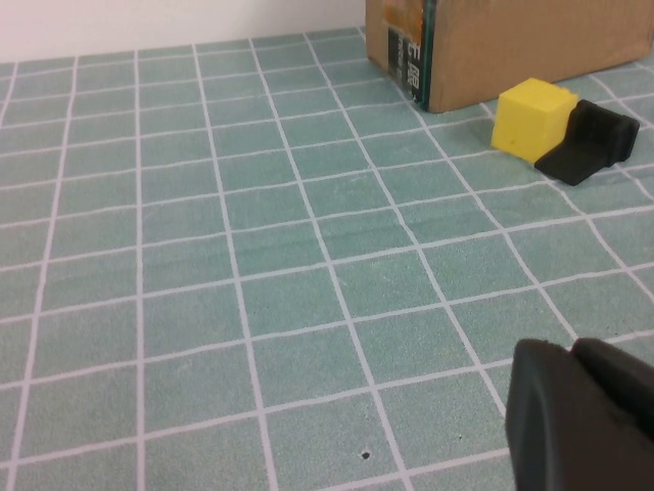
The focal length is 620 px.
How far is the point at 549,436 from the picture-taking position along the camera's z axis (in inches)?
2.79

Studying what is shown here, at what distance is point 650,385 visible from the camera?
0.088m

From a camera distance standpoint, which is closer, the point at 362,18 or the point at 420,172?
the point at 420,172

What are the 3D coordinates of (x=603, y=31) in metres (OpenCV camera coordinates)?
(0.213, -0.169, 0.472)

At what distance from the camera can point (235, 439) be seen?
0.834 ft

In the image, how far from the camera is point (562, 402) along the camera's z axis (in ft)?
0.268

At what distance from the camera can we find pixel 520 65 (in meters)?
0.460

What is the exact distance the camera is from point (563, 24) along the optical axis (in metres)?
0.454

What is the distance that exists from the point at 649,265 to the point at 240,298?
0.209 metres

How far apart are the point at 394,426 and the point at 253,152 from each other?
240mm

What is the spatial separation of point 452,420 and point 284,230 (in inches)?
6.03

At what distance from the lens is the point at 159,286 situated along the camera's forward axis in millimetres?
329

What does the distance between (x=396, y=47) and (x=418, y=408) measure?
0.307 meters

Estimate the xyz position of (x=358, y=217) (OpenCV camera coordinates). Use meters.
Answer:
(0.021, -0.022, 0.365)

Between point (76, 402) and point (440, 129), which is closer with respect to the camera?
point (76, 402)

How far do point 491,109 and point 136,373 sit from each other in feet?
1.028

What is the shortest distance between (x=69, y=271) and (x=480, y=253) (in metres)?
0.226

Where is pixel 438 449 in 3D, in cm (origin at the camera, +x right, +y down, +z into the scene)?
(4.6, 7.7, 24.5)

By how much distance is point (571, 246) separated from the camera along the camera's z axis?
0.333 m

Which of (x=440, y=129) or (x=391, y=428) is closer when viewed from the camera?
(x=391, y=428)

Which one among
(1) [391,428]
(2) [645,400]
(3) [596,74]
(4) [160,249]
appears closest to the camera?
(2) [645,400]

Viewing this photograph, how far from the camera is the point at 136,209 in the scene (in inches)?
15.21

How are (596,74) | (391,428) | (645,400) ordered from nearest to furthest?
(645,400) → (391,428) → (596,74)
